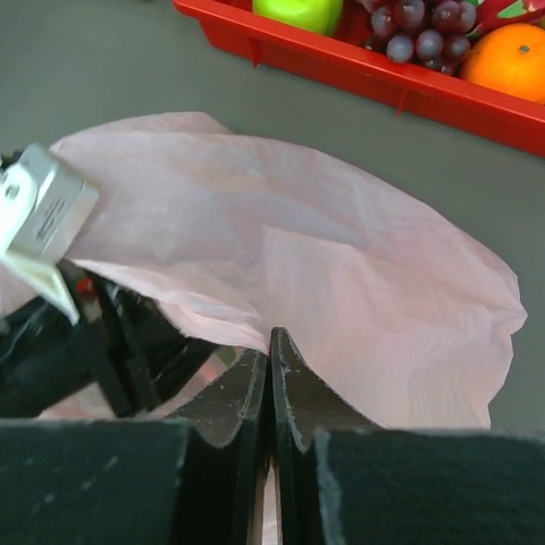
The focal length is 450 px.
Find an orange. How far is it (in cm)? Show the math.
Position in the image: (518, 60)
Opposite edges: (506, 93), (528, 23)
Apparent span = √((528 − 506)² + (93 − 23)²) = 73 px
Physical span ≈ 5.8 cm
Distance from the camera = focal length × physical span ÷ apparent span = 450 × 5.8 ÷ 73 = 35.8 cm
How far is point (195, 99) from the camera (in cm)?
43.7
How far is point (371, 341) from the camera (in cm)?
33.3
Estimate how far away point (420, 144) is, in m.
0.408
